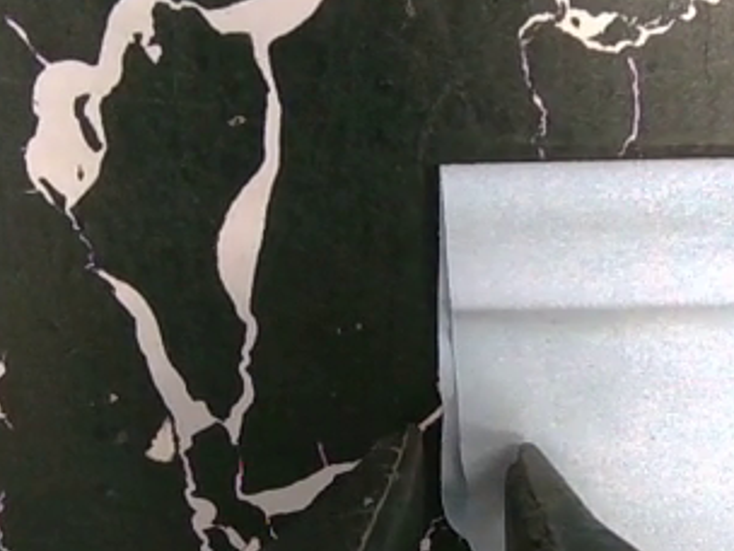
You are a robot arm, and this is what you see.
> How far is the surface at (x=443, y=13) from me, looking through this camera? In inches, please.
5.1 inches.
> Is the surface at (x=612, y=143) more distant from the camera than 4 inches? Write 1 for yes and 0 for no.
1
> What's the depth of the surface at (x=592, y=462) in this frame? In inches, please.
5.8 inches.
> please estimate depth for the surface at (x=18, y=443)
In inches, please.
6.1 inches.
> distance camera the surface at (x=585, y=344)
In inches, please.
5.5 inches.
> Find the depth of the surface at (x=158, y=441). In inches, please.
6.0 inches.
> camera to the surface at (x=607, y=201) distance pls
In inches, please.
5.3 inches.
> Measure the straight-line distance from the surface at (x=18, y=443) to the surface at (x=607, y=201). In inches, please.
3.9 inches.
